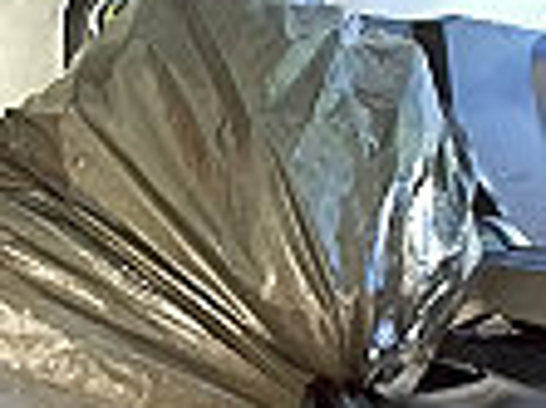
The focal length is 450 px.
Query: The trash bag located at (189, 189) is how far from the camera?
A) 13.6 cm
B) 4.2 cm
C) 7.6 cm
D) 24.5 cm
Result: A
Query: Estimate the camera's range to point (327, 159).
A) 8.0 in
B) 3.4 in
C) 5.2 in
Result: C
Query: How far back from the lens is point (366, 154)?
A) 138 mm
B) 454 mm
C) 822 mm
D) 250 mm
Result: A
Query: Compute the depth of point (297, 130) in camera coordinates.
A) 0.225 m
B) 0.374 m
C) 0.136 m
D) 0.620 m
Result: C
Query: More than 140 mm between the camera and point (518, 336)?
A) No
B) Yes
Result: B
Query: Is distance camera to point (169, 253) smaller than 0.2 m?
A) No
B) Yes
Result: B
